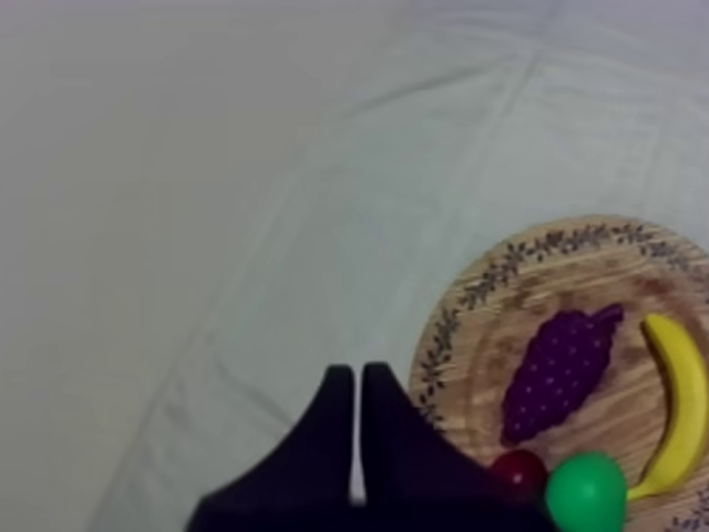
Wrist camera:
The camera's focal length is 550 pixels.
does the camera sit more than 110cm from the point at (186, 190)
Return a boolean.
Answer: false
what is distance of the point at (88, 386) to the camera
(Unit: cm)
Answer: The depth is 52cm.
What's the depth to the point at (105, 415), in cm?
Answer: Around 55cm.
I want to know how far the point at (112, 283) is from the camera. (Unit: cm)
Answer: Roughly 51cm.
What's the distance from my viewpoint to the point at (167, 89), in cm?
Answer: Estimated at 48cm.
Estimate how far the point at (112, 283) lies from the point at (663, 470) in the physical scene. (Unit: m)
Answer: approx 0.53m
